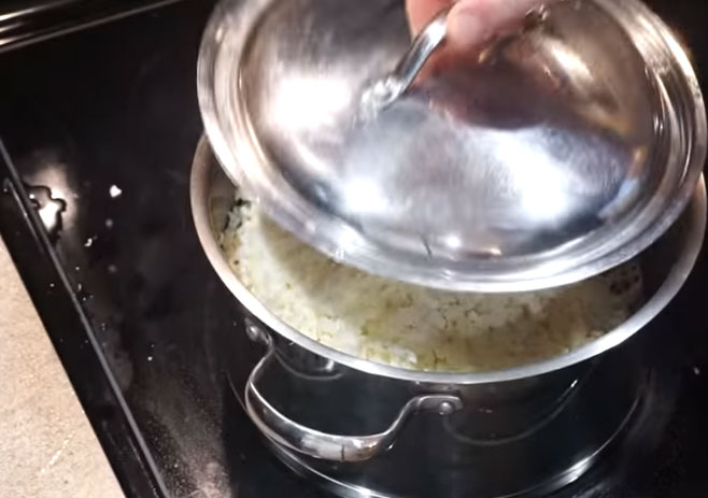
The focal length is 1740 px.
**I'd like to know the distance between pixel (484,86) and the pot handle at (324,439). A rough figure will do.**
181mm

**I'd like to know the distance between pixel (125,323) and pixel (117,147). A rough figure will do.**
124mm

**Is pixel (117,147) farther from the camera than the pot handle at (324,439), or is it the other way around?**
pixel (117,147)

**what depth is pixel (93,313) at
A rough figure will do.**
908mm

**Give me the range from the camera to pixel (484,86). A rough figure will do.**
811mm

